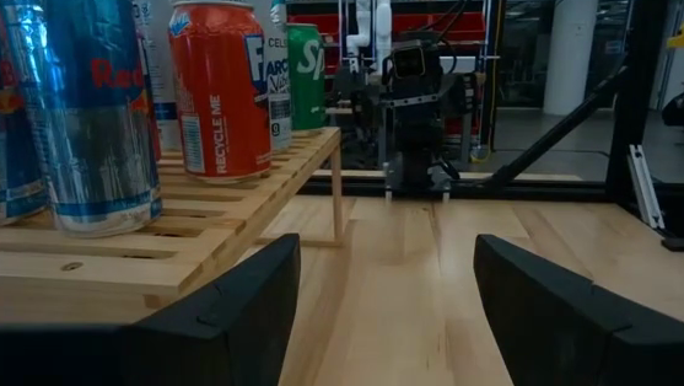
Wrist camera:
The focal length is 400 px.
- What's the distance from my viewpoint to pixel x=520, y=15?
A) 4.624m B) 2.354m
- A
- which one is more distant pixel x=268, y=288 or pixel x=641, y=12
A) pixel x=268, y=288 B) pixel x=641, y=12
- B
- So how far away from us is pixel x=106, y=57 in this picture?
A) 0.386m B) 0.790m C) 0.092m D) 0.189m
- D
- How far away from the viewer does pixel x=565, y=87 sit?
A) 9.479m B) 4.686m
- B
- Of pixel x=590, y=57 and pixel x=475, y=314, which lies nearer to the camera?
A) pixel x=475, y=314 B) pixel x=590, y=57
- A
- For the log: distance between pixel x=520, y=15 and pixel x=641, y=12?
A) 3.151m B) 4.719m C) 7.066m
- B
